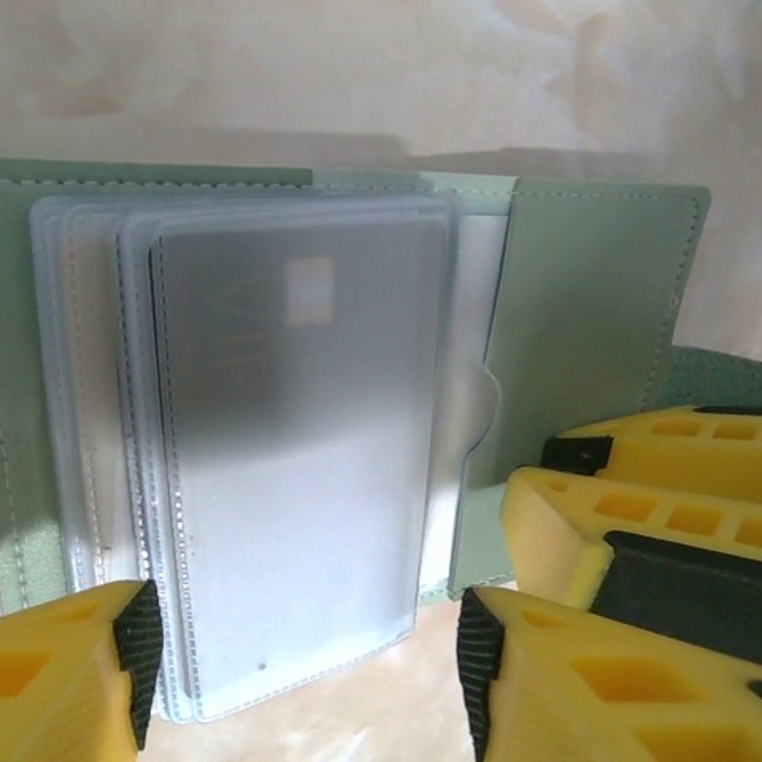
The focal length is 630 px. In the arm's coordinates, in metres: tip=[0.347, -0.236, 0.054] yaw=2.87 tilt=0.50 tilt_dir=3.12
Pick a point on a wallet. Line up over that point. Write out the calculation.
Wallet: pixel (264, 388)
Where the gripper would land: (253, 540)
Offset right in the picture ≈ 0.004 m
Offset up in the picture ≈ 0.028 m
Picture right, in the arm's axes = (cos(yaw), sin(yaw)) = (cos(2.87), sin(2.87)) = (-0.963, 0.268)
Picture up, in the arm's axes = (-sin(yaw), cos(yaw)) = (-0.268, -0.963)
Move = offset right * picture right + offset up * picture up = 0.004 * (-0.963, 0.268) + 0.028 * (-0.268, -0.963) = (-0.011, -0.026) m
New position = tip + move = (0.347, -0.236) + (-0.011, -0.026) = (0.336, -0.262) m
Distance to move = sqrt((-0.011)^2 + (-0.026)^2) = 0.028 m
Lined up before moving (within 0.02 m)? 0.028 >= 0.02, so no
